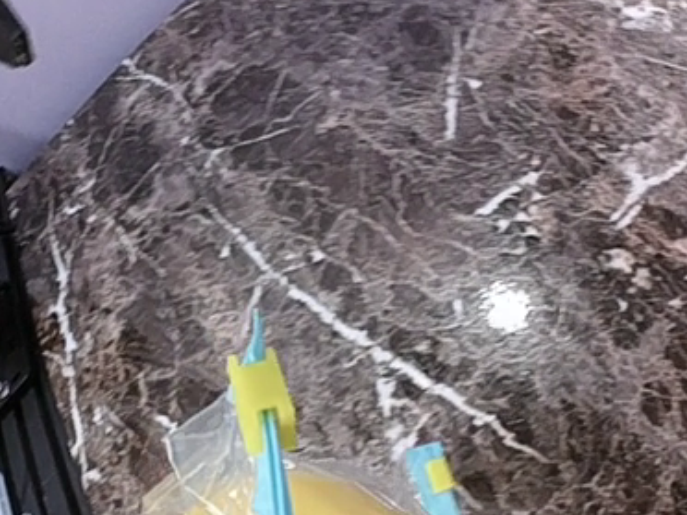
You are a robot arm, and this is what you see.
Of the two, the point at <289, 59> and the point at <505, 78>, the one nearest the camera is the point at <505, 78>.
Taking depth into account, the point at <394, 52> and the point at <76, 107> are 40 centimetres apart.
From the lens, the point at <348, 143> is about 39 centimetres away.
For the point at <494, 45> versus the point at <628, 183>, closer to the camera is the point at <628, 183>.
